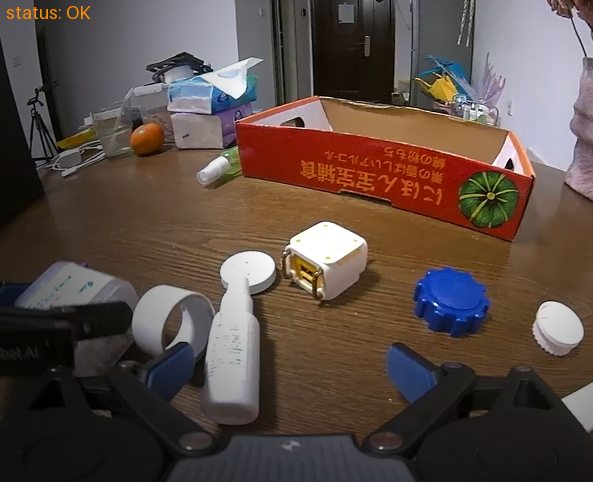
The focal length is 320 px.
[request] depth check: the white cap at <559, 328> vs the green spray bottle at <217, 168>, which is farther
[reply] The green spray bottle is further.
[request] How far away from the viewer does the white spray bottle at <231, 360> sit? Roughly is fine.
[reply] I'd estimate 15 cm.
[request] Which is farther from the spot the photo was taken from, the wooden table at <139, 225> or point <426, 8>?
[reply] Point <426, 8> is the farther one.
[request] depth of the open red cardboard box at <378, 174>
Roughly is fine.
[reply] Around 31 cm.
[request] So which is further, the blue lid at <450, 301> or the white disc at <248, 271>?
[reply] It would be the white disc.
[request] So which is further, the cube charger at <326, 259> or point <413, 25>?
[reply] Point <413, 25> is farther.
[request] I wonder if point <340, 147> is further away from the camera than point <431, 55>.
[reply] No
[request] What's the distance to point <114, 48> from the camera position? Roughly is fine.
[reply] Approximately 256 cm.
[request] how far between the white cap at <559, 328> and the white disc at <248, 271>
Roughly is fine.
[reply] Estimated: 23 cm.
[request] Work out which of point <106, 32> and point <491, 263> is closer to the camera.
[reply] Point <491, 263> is nearer.
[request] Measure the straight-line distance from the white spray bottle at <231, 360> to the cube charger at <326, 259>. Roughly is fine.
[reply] About 9 cm apart.
